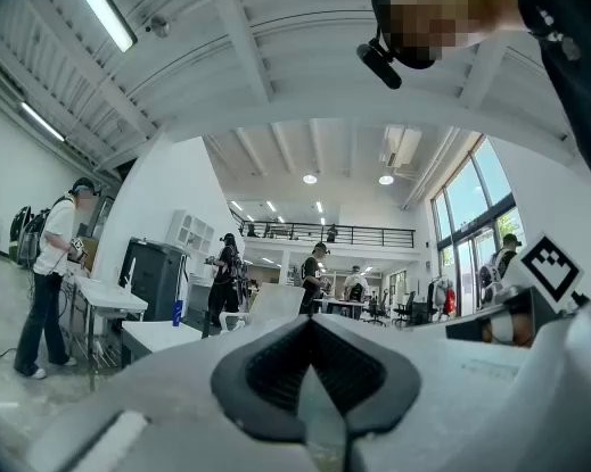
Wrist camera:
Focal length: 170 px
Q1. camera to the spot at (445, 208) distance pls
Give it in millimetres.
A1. Around 4180 millimetres

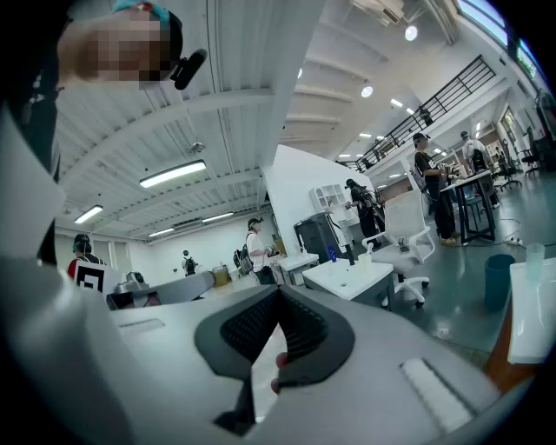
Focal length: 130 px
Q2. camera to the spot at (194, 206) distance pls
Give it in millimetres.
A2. Around 3720 millimetres

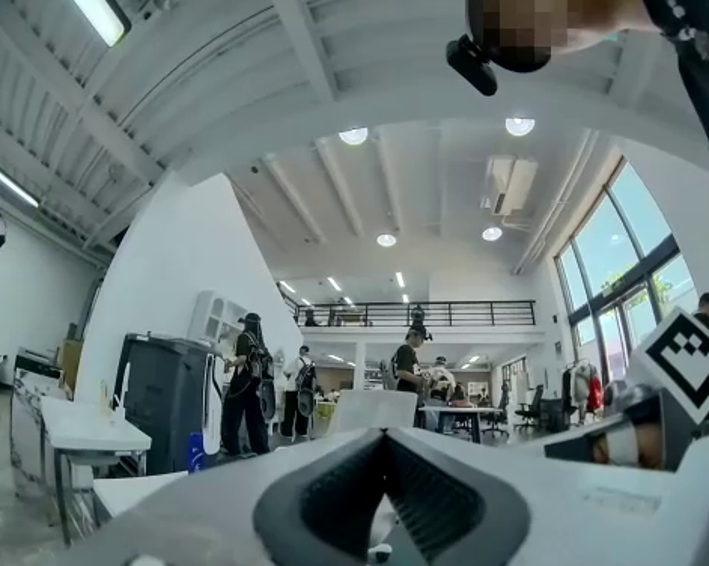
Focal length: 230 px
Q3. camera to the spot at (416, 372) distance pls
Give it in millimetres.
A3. Around 2039 millimetres

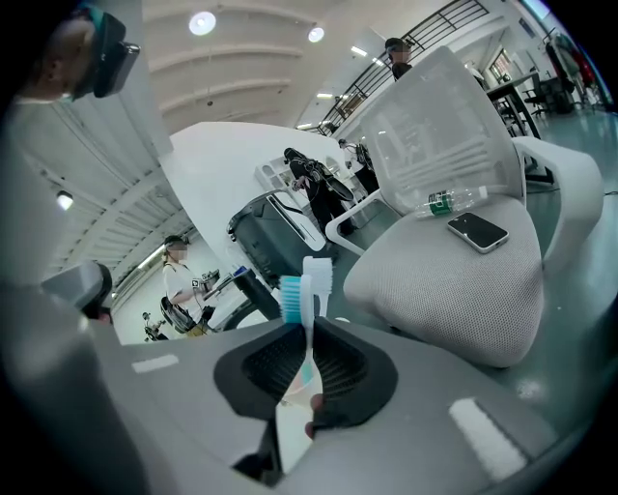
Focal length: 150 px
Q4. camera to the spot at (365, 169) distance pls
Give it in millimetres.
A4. Around 2664 millimetres

